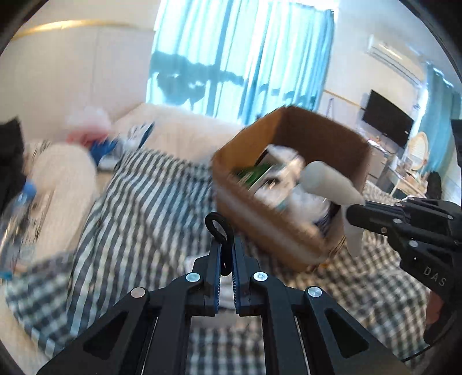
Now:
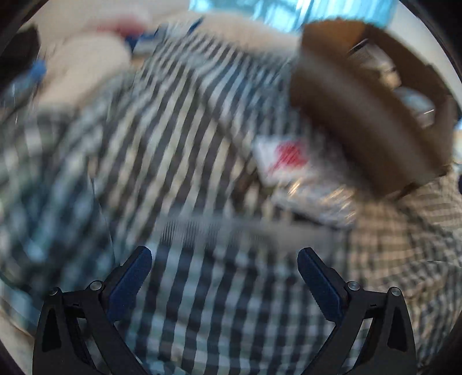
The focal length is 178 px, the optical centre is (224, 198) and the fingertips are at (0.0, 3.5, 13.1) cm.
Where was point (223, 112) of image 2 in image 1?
[163, 241]
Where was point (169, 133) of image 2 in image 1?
[131, 262]
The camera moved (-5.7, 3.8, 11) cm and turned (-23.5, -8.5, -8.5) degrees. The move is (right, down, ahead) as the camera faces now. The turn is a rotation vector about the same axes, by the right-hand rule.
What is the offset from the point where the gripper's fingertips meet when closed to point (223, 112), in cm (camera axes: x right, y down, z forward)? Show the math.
Same point in image 1: (163, 241)
Lens distortion: too large to triangulate
Depth by eye ≈ 17.7 cm
Right of the camera ≈ -0.1 cm
Down from the camera ≈ -9.3 cm
Offset = (right, down, depth) - fingertips = (-0.1, -9.3, 17.7) - (0.0, 3.5, 13.1) = (-0.1, -12.8, 4.6) cm
Would closing now pinch that exact spot? no
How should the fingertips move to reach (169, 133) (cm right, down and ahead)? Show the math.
Same point in image 1: (131, 262)
Lens distortion: too large to triangulate
Depth by eye ≈ 15.6 cm
Right of the camera ≈ -5.2 cm
Down from the camera ≈ -6.2 cm
Offset = (right, down, depth) - fingertips = (-5.2, -6.2, 15.6) - (0.0, 3.5, 13.1) = (-5.2, -9.7, 2.5) cm
Would closing now pinch that exact spot? no
